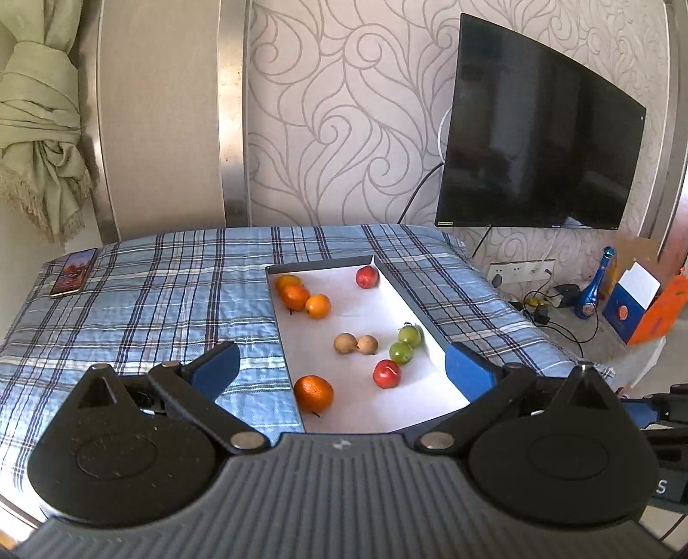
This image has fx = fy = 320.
distance the phone at 74,272 and the spot at pixel 355,78
Roughly is fine. Tell me briefly. roughly 72 centimeters
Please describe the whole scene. A table covered with a plaid cloth stands against a wall with swirling patterned wallpaper, and a shallow white-lined box on it holds several round fruits or vegetables. A large dark screen is mounted on the wall to the right, with cables, a bottle and a colourful box below it. Black robot parts fill the foreground, and a tied curtain hangs on the left.
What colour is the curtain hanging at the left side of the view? Pale green
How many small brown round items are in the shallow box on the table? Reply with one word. Two
Relative to the phone at 74,272, how far back does the spot at pixel 263,37 sit? Roughly is fine. Tell me briefly. 7 centimeters.
